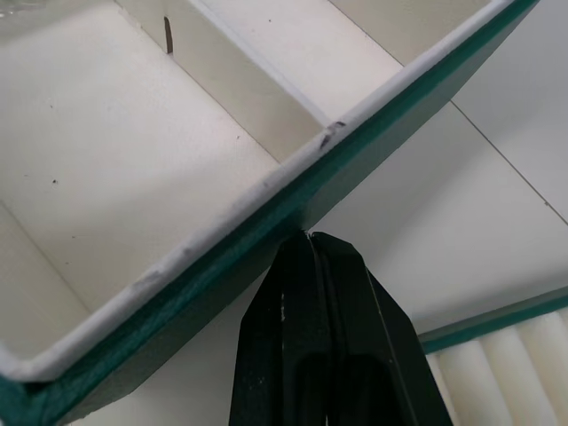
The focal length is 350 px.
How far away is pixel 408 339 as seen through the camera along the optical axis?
0.064 m

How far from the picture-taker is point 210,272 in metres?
0.058

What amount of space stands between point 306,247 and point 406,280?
64 millimetres

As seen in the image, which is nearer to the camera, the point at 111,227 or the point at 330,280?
the point at 330,280

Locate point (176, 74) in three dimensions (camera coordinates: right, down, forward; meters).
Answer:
(-0.043, -0.054, 0.138)

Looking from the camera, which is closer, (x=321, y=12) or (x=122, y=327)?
(x=122, y=327)

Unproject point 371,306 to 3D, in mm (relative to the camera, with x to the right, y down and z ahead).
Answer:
(16, 18, 64)

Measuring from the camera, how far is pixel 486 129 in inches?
6.19

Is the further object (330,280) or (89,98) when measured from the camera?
(89,98)

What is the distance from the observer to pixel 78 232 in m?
0.113

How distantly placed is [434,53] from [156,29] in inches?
4.37

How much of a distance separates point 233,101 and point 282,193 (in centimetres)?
7.6

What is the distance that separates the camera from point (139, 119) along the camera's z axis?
13.0 centimetres

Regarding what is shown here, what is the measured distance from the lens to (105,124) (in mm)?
128

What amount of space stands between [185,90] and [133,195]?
0.153ft

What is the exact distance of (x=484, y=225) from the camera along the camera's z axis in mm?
140

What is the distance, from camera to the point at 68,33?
0.454 feet

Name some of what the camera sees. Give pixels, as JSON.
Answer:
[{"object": "tray", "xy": [497, 315]}]
